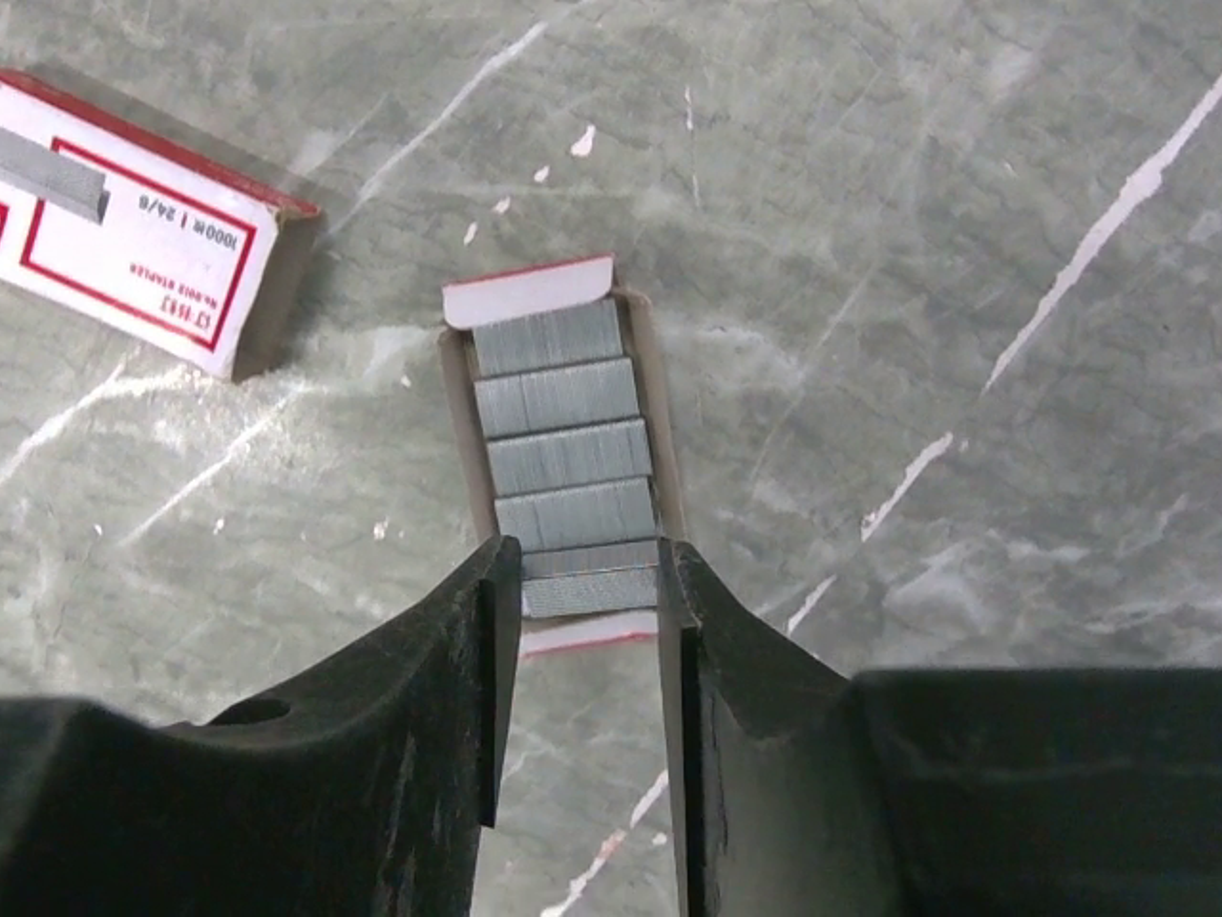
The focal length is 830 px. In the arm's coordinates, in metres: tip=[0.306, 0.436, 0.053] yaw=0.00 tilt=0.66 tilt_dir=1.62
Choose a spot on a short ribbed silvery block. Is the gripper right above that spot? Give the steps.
Short ribbed silvery block: pixel (569, 335)
Spot straight below the gripper: (603, 506)
Gap right in the picture ≈ -0.007 m
Gap up in the picture ≈ 0.037 m
Picture right, in the arm's axes = (cos(yaw), sin(yaw)) = (cos(0.00), sin(0.00)) = (1.000, 0.000)
Picture up, in the arm's axes = (-sin(yaw), cos(yaw)) = (0.000, 1.000)
Move = gap right · picture right + gap up · picture up = -0.007 · (1.000, 0.000) + 0.037 · (0.000, 1.000) = (-0.007, 0.037) m
Target = tip + move = (0.306, 0.436) + (-0.007, 0.037) = (0.299, 0.473) m
Length of the move = √((-0.007)² + 0.037²) = 0.038 m
Lined up (within 0.02 m)? 0.038 ≥ 0.02, so no
